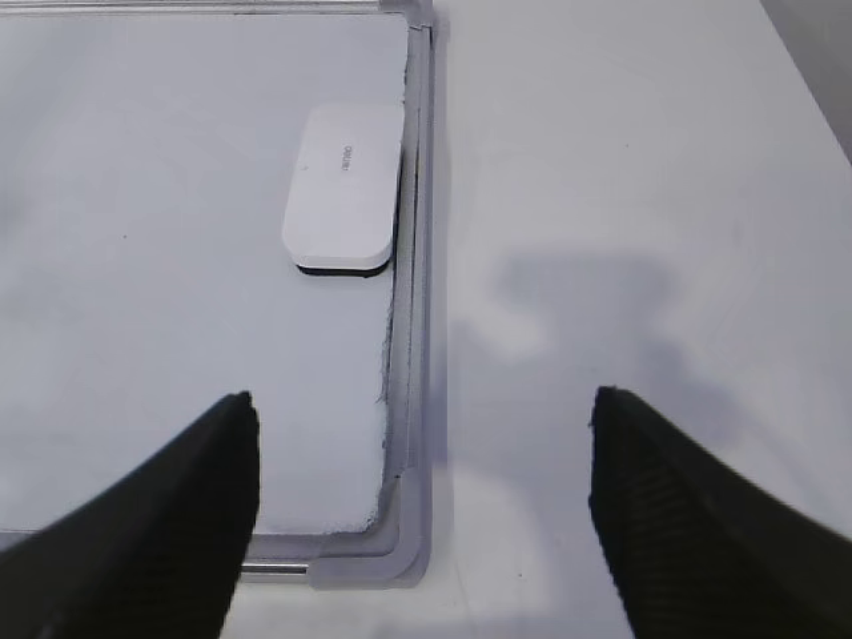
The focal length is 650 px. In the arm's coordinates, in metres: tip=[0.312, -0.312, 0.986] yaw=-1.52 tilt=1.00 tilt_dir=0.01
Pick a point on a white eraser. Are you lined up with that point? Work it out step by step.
White eraser: at (341, 203)
Where the gripper would land, going straight down: (389, 597)
Gap right in the picture ≈ -0.031 m
Gap up in the picture ≈ 0.203 m
Picture right, in the arm's axes = (cos(yaw), sin(yaw)) = (cos(-1.52), sin(-1.52)) = (0.051, -0.999)
Picture up, in the arm's axes = (-sin(yaw), cos(yaw)) = (0.999, 0.051)
Move = gap right × picture right + gap up × picture up = -0.031 × (0.051, -0.999) + 0.203 × (0.999, 0.051) = (0.201, 0.041) m
New position = tip + move = (0.312, -0.312) + (0.201, 0.041) = (0.513, -0.271) m
Distance to move = √(0.201² + 0.041²) = 0.205 m
Lined up (within 0.02 m)? 0.205 ≥ 0.02, so no
